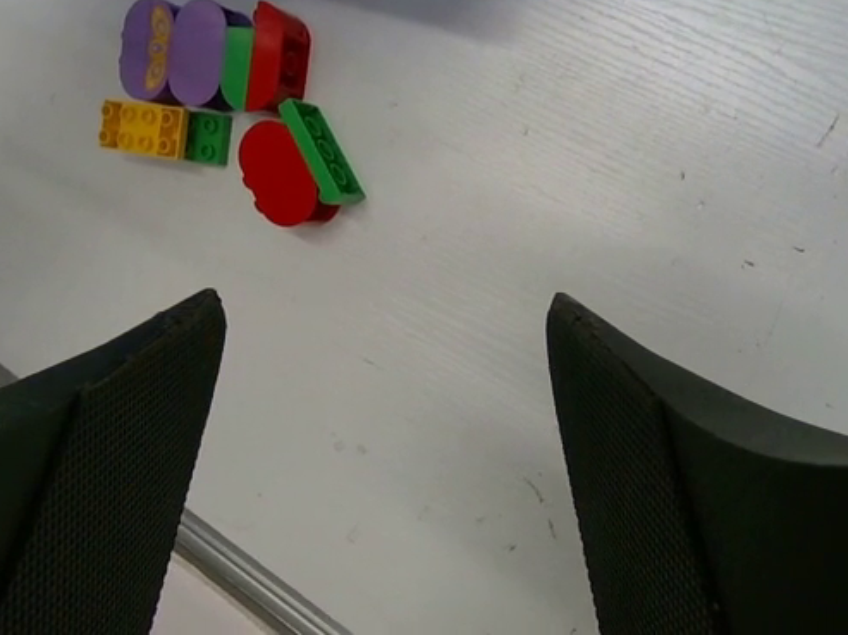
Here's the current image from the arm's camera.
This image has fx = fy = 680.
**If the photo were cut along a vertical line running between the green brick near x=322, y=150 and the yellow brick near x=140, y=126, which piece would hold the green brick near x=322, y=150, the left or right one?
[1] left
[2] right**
2

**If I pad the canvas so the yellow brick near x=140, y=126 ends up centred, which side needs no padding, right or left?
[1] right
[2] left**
1

